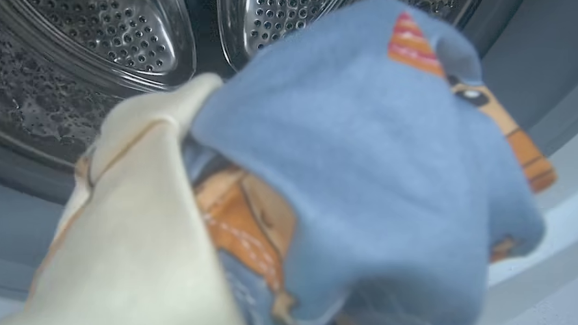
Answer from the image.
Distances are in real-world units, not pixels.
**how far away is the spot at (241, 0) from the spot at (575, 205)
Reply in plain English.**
42cm or so.

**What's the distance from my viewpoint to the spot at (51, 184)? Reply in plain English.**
Maybe 19cm.

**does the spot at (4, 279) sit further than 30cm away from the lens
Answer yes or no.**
no

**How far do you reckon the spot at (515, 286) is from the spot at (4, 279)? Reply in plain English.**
I get 33cm.

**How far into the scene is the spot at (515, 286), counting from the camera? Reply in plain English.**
About 24cm from the camera.

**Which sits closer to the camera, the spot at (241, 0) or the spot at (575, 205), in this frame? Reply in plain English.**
the spot at (575, 205)

